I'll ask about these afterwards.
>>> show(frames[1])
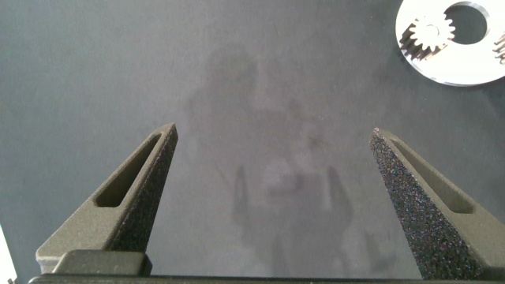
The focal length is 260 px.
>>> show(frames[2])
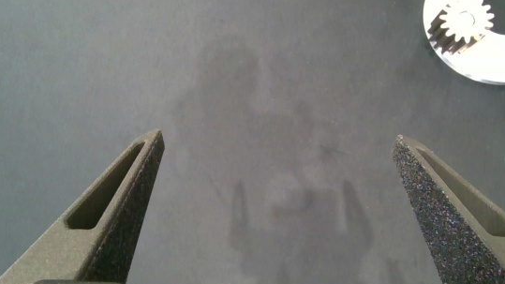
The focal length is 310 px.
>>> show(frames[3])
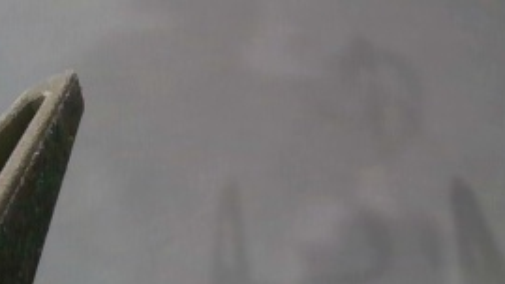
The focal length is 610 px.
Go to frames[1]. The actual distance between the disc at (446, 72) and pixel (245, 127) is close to twenty-three centimetres.
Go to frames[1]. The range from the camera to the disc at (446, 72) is twenty-seven centimetres.
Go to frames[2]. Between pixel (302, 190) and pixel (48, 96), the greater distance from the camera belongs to pixel (48, 96).
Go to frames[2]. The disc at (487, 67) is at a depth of twenty-seven centimetres.
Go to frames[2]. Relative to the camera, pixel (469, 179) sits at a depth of twenty-seven centimetres.
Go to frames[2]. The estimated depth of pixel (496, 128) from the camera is twenty-seven centimetres.
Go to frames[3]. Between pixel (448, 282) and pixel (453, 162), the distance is five centimetres.
